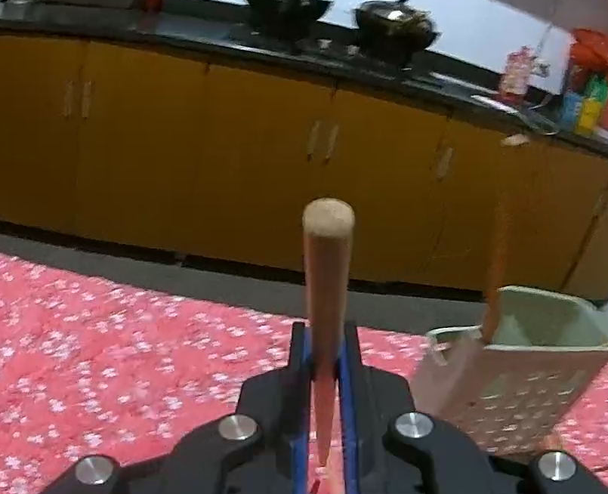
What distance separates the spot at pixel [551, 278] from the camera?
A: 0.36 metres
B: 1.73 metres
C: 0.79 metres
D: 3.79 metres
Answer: B: 1.73 metres
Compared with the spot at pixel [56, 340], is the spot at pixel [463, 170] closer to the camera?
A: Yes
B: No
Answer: B: No
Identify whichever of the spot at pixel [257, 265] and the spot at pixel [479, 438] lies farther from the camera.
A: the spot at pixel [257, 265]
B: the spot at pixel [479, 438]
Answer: A: the spot at pixel [257, 265]
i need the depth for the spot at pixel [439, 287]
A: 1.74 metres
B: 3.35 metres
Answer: A: 1.74 metres
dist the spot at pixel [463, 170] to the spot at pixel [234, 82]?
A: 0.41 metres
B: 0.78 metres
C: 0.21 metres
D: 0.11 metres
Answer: B: 0.78 metres
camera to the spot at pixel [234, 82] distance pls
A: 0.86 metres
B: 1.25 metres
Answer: B: 1.25 metres
